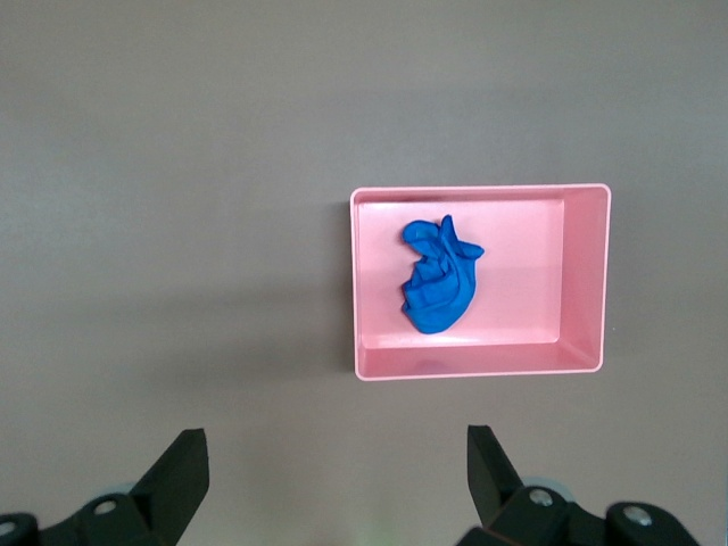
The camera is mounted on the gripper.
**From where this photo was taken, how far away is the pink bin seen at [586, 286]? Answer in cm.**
58.5 cm

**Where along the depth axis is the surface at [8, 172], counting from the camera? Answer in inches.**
23.8 in

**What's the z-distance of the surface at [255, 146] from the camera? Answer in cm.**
61.0 cm

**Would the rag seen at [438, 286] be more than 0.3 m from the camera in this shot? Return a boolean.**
true

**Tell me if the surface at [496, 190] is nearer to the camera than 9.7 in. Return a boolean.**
false

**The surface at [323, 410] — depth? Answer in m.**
0.665 m

